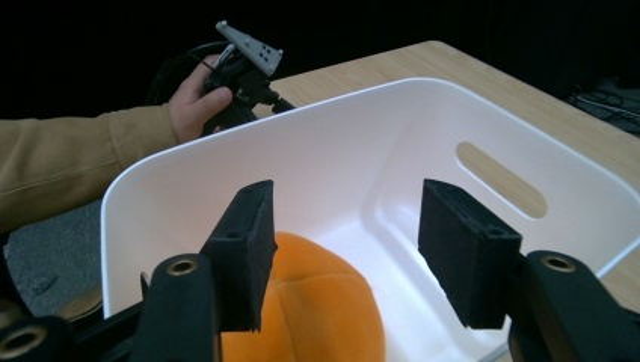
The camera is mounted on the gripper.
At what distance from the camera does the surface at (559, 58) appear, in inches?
54.2 in from the camera.
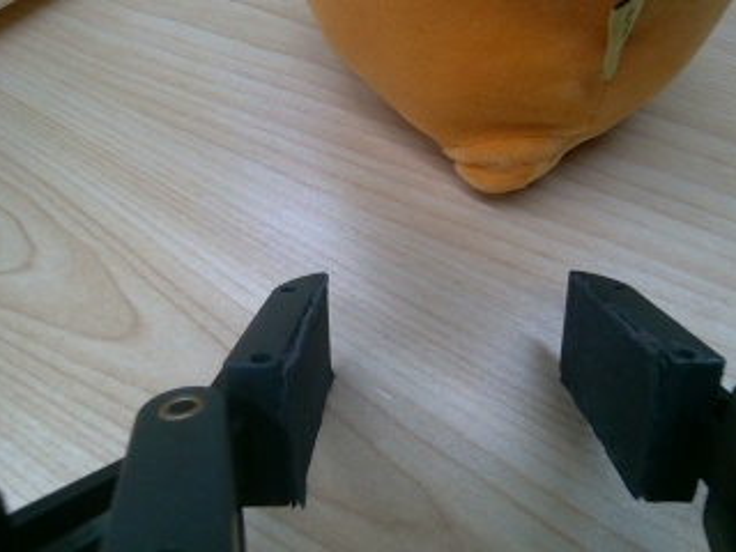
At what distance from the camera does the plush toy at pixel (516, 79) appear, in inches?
3.9 in from the camera.
